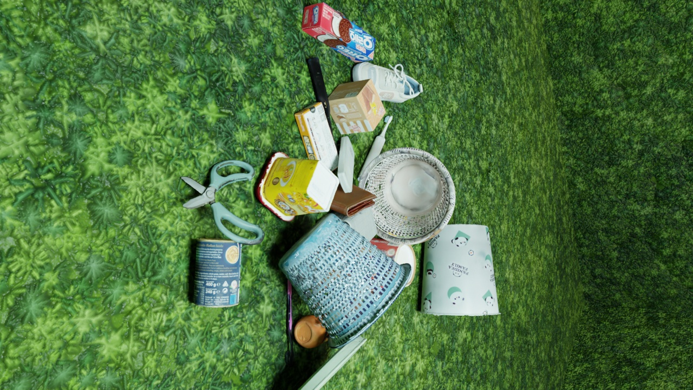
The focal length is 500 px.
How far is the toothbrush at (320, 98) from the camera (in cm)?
110.7
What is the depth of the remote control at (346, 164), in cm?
112.6
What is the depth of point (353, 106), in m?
1.105
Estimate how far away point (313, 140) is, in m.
1.075
